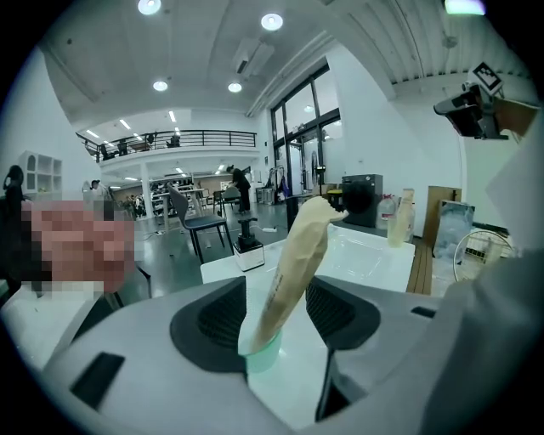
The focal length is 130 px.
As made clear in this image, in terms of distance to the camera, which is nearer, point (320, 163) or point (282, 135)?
point (320, 163)

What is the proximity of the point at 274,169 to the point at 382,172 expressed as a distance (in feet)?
12.30

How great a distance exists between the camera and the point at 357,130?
2.15 meters

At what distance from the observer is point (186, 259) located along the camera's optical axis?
4.000 ft

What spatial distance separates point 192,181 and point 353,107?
6.01 m

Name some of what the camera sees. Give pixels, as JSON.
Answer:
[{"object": "toothbrush", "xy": [298, 264]}, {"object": "mint-green cup", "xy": [262, 350]}]

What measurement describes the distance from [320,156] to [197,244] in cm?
371.3

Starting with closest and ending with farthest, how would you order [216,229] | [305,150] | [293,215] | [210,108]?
[293,215] < [216,229] < [305,150] < [210,108]

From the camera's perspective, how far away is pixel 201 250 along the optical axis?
1438 mm

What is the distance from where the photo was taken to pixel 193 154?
4477 millimetres

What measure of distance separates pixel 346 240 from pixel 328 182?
3444mm

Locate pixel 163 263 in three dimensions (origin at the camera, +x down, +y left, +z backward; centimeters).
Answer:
(54.5, 122.0, -110.4)

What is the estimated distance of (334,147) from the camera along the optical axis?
3074 mm

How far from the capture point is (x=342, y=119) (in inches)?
91.08

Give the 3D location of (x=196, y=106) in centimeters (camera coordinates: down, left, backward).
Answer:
(-480.7, 343.0, -414.6)

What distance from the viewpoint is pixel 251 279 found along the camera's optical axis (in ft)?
1.00

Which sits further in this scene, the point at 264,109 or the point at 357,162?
the point at 264,109

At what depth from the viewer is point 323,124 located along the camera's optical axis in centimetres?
310.5
